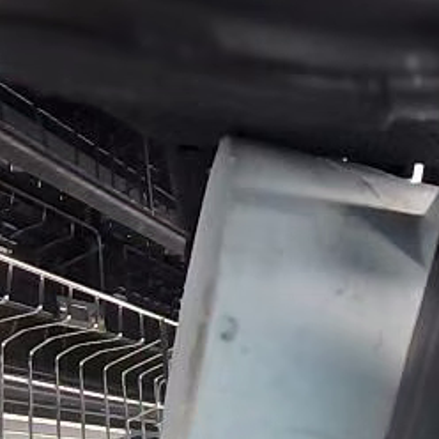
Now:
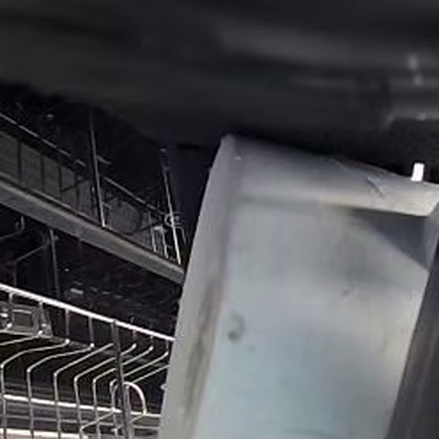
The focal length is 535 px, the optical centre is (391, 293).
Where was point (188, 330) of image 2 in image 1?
on the gripper
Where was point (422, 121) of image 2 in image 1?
on the gripper
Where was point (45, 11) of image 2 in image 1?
on the gripper
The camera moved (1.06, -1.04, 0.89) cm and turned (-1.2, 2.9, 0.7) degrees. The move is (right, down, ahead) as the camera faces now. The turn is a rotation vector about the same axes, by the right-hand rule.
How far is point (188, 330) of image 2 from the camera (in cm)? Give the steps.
Match in image 1: it moves with the camera, so can't triangulate
Estimated depth ≈ 8.0 cm
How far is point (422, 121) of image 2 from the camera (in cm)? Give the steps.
Match in image 1: it moves with the camera, so can't triangulate
Estimated depth ≈ 6.1 cm
